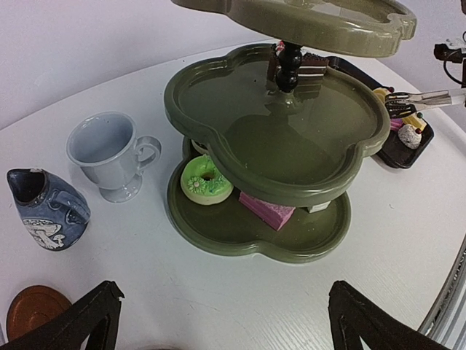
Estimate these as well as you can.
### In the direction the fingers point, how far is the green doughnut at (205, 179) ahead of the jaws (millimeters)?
about 232 millimeters

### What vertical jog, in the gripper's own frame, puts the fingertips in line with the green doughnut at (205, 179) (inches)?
down by 2.5 inches

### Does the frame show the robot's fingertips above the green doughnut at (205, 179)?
nope

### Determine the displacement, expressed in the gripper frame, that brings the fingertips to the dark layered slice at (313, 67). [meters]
right by 0.104 meters, up by 0.086 meters, forward by 0.231 meters

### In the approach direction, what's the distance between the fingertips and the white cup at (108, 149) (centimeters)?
about 22.7 centimeters

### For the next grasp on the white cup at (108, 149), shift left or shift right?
left

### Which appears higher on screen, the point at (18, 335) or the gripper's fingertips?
the gripper's fingertips

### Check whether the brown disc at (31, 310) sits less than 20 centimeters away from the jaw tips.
nope

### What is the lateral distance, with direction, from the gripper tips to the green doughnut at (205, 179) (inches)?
left by 1.1 inches

